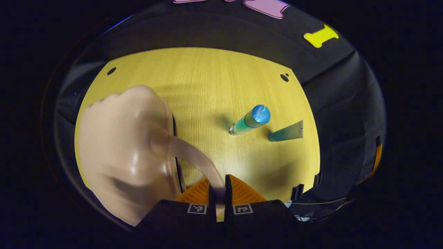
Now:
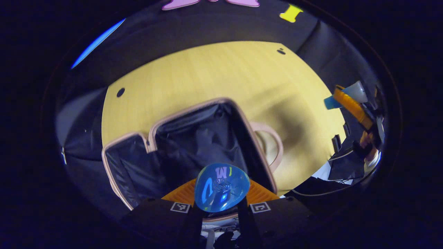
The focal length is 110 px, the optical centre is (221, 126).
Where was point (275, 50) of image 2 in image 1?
[278, 74]
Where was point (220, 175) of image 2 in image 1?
moved
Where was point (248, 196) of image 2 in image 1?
on the gripper
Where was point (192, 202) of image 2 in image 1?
on the gripper
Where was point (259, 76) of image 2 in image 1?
[239, 96]
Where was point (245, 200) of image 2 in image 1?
on the gripper
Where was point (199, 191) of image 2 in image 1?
on the gripper
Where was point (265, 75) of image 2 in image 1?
[247, 98]
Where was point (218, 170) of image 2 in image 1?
moved
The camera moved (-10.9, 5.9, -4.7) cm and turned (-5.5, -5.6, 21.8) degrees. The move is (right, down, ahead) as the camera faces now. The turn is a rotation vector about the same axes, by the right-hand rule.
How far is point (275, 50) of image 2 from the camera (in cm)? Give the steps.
Match in image 1: (278, 74)
Lens distortion: too large to triangulate
Depth ≈ 40.9 cm
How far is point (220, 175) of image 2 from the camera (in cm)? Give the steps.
Match in image 1: it moved, so can't triangulate
Depth ≈ 8.9 cm
